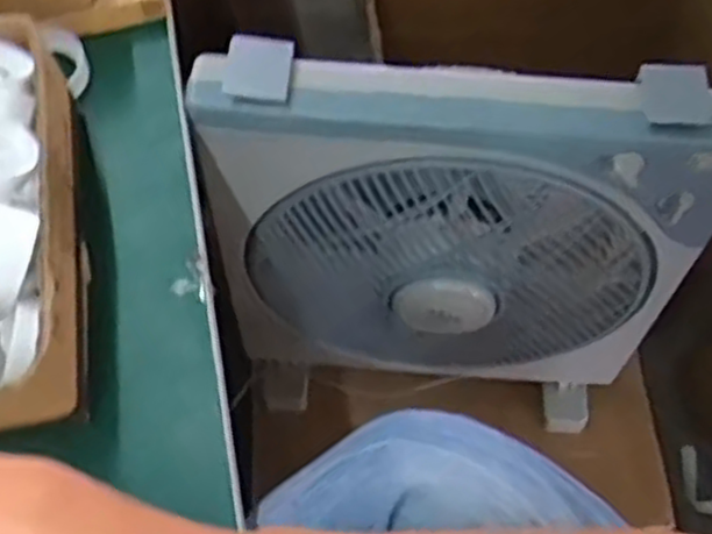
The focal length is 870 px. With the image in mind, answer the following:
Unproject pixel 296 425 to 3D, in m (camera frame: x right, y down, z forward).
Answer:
(-0.062, 0.165, 0.905)

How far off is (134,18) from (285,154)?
0.13 metres

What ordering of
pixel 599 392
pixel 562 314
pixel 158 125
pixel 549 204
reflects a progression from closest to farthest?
pixel 158 125, pixel 549 204, pixel 562 314, pixel 599 392

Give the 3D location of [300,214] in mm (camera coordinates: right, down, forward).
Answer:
(-40, -38, 641)

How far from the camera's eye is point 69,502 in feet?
0.92

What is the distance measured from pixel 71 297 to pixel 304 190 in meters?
0.22

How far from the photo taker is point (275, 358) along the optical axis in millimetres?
877

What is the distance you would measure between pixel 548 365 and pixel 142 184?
0.47 metres

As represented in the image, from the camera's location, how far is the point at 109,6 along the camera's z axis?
557 millimetres

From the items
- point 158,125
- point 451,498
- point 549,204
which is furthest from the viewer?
point 549,204

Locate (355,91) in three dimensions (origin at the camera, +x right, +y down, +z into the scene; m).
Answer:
(0.000, -0.111, 0.556)

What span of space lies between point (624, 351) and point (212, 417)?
1.552 ft

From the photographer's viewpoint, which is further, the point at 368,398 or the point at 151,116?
the point at 368,398

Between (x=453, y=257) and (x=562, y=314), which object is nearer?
(x=453, y=257)

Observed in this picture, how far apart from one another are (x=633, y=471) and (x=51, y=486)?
701 mm

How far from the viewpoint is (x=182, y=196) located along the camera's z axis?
51.2 cm

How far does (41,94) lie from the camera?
45.6 centimetres

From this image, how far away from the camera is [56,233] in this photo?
44.1 centimetres

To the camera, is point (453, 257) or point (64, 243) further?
point (453, 257)

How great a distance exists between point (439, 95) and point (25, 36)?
0.25m

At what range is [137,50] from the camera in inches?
22.38

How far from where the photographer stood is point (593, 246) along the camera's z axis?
0.65m

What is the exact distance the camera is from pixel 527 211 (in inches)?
24.13
